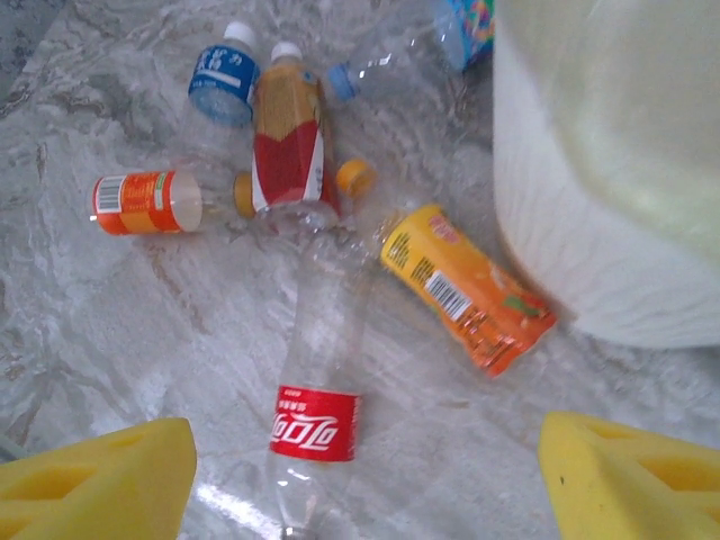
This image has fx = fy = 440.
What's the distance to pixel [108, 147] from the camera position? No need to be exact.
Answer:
~49 centimetres
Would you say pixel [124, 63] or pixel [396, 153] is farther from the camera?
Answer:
pixel [124, 63]
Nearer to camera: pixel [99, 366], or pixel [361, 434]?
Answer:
pixel [361, 434]
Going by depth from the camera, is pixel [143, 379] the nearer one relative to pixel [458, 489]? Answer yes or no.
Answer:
no
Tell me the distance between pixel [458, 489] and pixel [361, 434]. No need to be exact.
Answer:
~8 centimetres
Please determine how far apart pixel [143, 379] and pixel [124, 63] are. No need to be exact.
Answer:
~38 centimetres
